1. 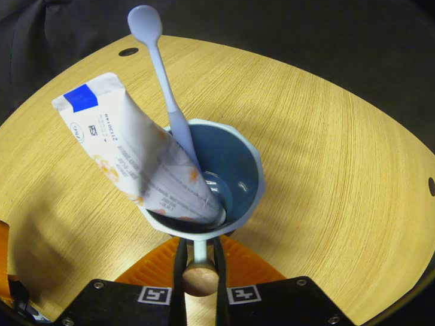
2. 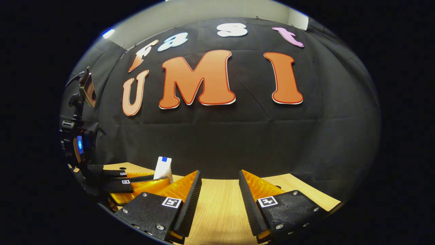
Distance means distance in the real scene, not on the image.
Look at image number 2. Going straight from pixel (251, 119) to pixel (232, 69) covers 26cm.
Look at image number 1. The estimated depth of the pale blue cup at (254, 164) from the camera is 11cm.
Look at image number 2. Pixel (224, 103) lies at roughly 43cm from the camera.
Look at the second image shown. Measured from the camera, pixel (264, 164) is 42cm away.
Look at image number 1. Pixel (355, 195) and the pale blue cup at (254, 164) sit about 23cm from each other.
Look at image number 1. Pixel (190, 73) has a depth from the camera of 35cm.
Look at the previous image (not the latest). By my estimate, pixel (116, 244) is 19cm from the camera.
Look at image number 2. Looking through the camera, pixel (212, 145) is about 46cm away.
